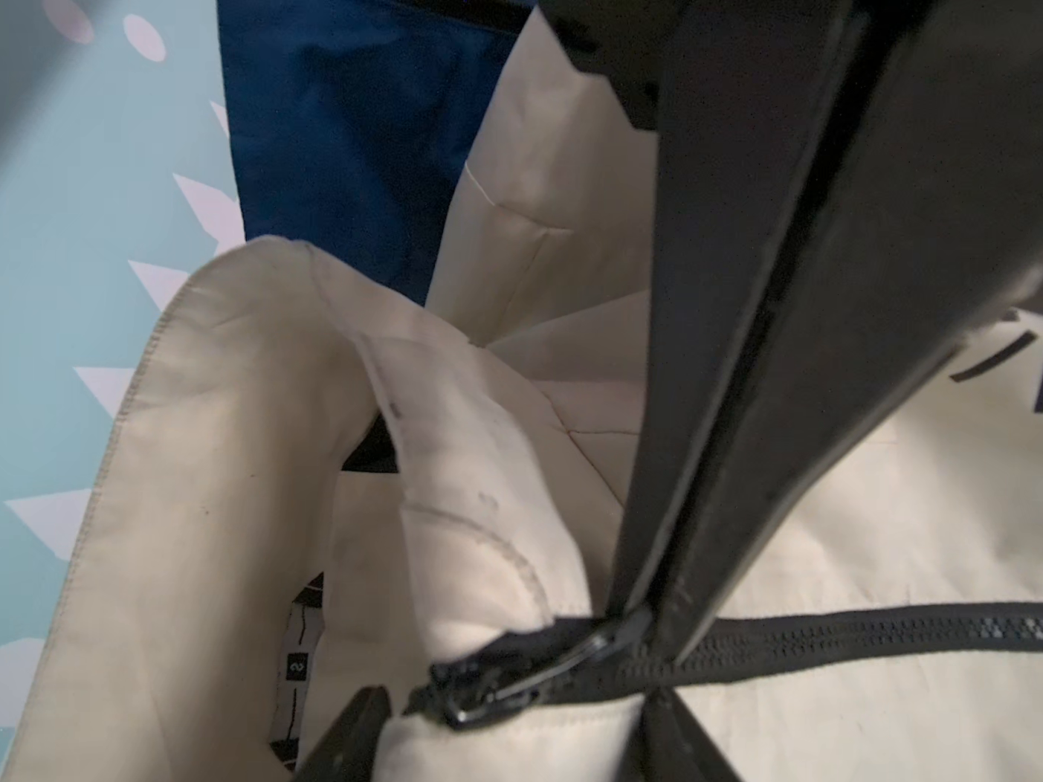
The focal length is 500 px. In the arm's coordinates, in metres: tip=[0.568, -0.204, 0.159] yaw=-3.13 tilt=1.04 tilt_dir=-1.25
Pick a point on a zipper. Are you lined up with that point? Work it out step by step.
Zipper: pixel (585, 661)
Where the gripper would land, going straight down: (515, 716)
Error right in the image ≈ 0.020 m
Error up in the image ≈ 0.007 m
Image right, in the arm's axes = (cos(yaw), sin(yaw)) = (cos(-3.13), sin(-3.13)) = (-1.000, -0.012)
Image up, in the arm's axes = (-sin(yaw), cos(yaw)) = (0.012, -1.000)
Move = error right · image right + error up · image up = 0.020 · (-1.000, -0.012) + 0.007 · (0.012, -1.000) = (-0.020, -0.007) m
Target = tip + move = (0.568, -0.204) + (-0.020, -0.007) = (0.548, -0.211) m
Length of the move = √((-0.020)² + (-0.007)²) = 0.021 m
Lined up (within 0.02 m)? 0.021 ≥ 0.02, so no
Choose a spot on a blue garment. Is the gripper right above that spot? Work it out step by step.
Blue garment: pixel (357, 82)
Where the gripper would land, going straight down: (515, 716)
Error right in the image ≈ -0.046 m
Error up in the image ≈ 0.188 m
Image right, in the arm's axes = (cos(yaw), sin(yaw)) = (cos(-3.13), sin(-3.13)) = (-1.000, -0.012)
Image up, in the arm's axes = (-sin(yaw), cos(yaw)) = (0.012, -1.000)
Move = error right · image right + error up · image up = -0.046 · (-1.000, -0.012) + 0.188 · (0.012, -1.000) = (0.048, -0.187) m
Target = tip + move = (0.568, -0.204) + (0.048, -0.187) = (0.616, -0.391) m
Length of the move = √(0.048² + (-0.187)²) = 0.193 m
Lined up (within 0.02 m)? 0.193 ≥ 0.02, so no
